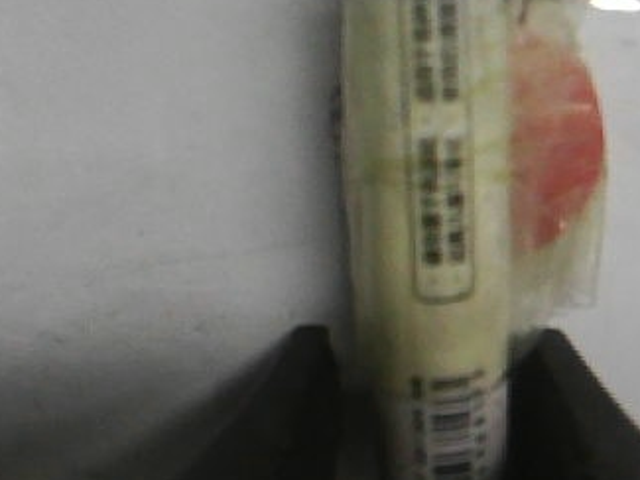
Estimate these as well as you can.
Along the viewing direction, how far away is the white marker @ (418, 83)? Measure in inches.
About 3.4 in

2 in — is pixel (260, 441) closer than that to the camera? Write 1 for yes and 0 for no.
0

Estimate the distance from the camera to pixel (201, 105). Measure in inches.
About 4.5 in

I'd like the distance from the camera to pixel (136, 394). Measure in inches.
About 5.0 in

How much distance separates the camera from pixel (64, 201)? Measure in inches.
About 4.7 in

what is distance of pixel (223, 390) to the camera
Measure in inches.
About 5.0 in

